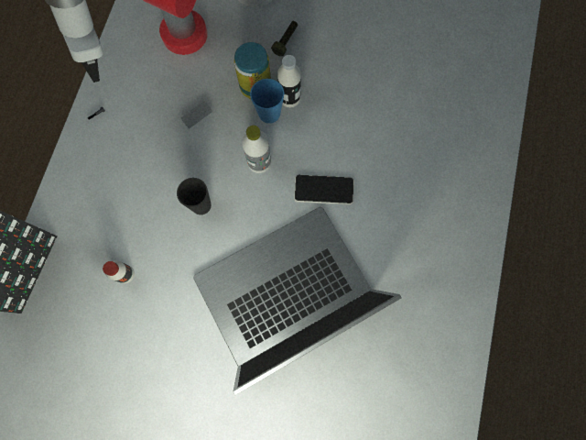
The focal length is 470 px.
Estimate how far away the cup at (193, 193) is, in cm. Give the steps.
Physical size: about 8.2 cm
Edges: (180, 184), (211, 205)
Apparent size = sqrt((211 - 180)^2 + (205 - 184)^2) = 37 px
Distance = focal length * physical size / apparent size = 470 * 8.2 / 37 = 104.2 cm
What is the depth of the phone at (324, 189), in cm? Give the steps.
Physical size: about 14.1 cm
Edges: (295, 188), (353, 191)
Apparent size = sqrt((353 - 295)^2 + (191 - 188)^2) = 58 px
Distance = focal length * physical size / apparent size = 470 * 14.1 / 58 = 114.3 cm
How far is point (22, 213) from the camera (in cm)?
200.5
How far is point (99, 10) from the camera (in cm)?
225.5
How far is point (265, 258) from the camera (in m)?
1.093
